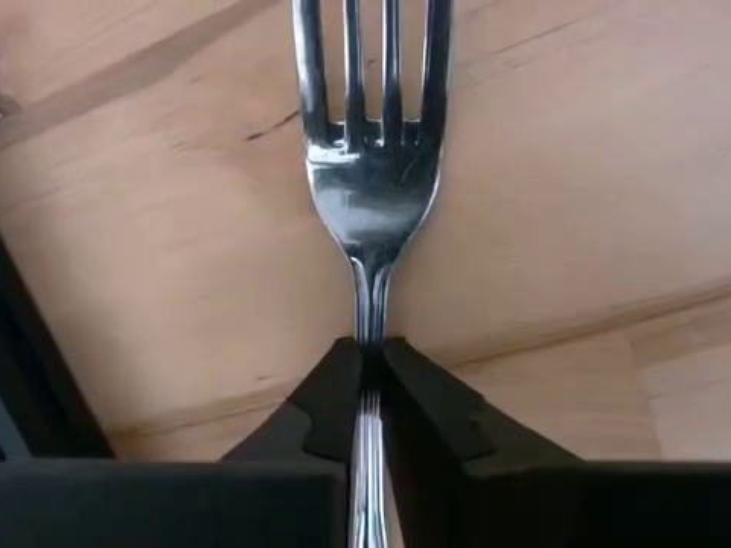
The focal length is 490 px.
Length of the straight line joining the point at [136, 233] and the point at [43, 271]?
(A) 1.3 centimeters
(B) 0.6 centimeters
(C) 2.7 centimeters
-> (C)
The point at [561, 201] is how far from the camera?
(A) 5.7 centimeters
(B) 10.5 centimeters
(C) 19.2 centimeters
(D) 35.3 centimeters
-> (B)
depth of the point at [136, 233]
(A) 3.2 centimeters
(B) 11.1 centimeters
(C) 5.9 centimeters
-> (B)
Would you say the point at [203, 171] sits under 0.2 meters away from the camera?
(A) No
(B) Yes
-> (B)
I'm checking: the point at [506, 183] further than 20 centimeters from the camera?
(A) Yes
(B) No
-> (B)
